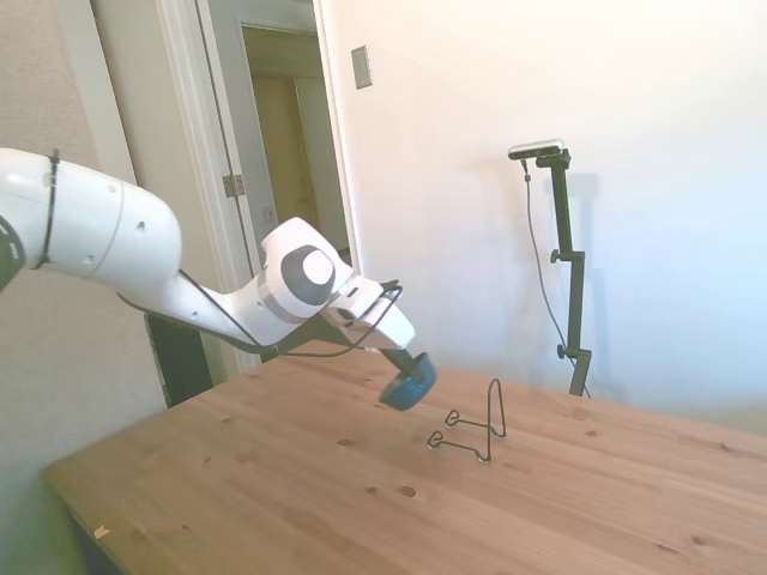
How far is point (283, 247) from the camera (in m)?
0.67
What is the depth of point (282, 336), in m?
0.68
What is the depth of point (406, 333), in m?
0.70
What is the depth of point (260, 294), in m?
0.64
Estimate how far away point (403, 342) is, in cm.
69.6
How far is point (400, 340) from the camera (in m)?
0.69
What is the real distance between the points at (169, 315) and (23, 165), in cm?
23.7
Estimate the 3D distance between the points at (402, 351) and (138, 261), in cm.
43.6
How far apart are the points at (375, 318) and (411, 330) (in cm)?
5.8
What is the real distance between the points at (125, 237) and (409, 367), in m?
0.48
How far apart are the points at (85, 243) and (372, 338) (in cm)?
43.1
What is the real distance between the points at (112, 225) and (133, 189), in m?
0.05
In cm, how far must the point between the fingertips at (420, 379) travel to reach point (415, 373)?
2.2
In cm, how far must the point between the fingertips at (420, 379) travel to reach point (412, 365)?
3.4
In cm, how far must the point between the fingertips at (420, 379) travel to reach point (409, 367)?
3.8
